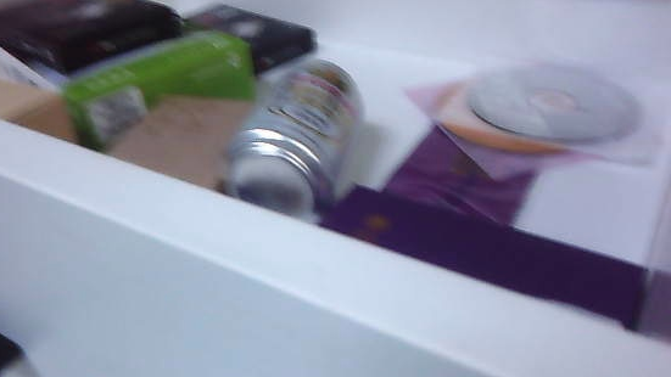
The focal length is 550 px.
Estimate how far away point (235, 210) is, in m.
0.110
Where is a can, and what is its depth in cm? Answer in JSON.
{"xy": [288, 150], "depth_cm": 28.6}
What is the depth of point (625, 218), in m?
0.312
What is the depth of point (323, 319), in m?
0.091
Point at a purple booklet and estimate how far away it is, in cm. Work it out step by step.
Pixel: (515, 259)
Opposite edges: (339, 202), (641, 299)
Apparent size = √((641 − 339)² + (299 − 202)²) = 317 px
Physical size ≈ 14.4 cm
Depth = focal length × physical size / apparent size = 550 × 14.4 / 317 = 25.0 cm
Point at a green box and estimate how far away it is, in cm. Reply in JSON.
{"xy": [203, 63], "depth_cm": 41.4}
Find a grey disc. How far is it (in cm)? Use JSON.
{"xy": [551, 101], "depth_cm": 41.3}
